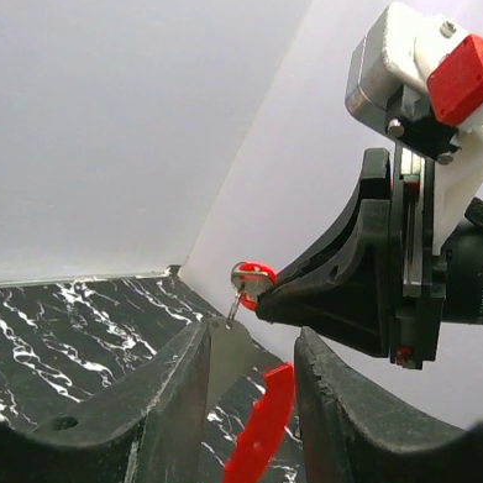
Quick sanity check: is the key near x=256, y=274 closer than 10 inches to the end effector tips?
Yes.
